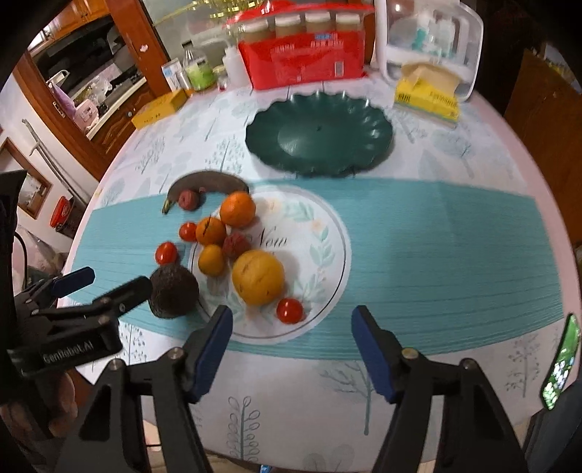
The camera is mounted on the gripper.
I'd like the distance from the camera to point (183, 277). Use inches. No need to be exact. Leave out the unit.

8

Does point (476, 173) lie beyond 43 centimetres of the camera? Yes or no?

No

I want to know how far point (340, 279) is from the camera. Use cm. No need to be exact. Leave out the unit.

23

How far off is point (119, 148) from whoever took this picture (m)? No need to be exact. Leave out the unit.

1.04

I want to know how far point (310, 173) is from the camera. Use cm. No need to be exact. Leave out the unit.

30

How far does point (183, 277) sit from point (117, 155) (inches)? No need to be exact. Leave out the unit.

24

